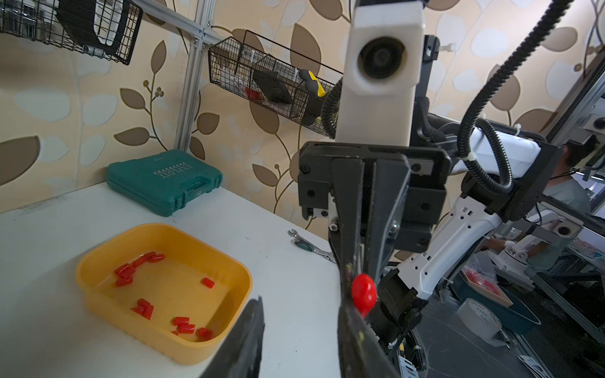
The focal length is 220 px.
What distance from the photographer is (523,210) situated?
14.06 inches

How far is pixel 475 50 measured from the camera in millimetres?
566

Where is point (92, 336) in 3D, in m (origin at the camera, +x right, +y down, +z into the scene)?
(-0.292, 0.193, 0.312)

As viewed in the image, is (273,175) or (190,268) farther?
(273,175)

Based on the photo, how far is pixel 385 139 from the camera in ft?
0.506

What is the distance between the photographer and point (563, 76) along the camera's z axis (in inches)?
21.57

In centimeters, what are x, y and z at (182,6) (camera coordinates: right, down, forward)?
(-33.2, -47.3, 60.3)

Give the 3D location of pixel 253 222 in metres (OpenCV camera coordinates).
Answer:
(-0.148, 0.095, 0.672)

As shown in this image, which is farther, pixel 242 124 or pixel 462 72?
pixel 242 124

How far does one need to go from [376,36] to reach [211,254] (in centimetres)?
44.3

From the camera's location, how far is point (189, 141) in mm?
822

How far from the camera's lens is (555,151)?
0.310 metres

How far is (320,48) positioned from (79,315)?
74.0 centimetres

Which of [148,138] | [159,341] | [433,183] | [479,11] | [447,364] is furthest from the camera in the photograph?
[148,138]

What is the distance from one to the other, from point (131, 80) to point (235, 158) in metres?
0.350

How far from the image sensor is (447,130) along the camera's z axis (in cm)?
24.4

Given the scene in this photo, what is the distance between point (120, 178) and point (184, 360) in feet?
1.413

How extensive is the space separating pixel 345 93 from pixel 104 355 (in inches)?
16.79

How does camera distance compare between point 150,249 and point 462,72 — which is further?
point 462,72

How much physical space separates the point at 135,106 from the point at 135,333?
532mm

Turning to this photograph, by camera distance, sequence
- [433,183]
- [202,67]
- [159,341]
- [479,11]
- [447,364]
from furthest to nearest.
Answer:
[202,67]
[479,11]
[447,364]
[159,341]
[433,183]

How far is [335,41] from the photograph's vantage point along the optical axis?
627 millimetres

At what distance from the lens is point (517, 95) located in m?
0.578
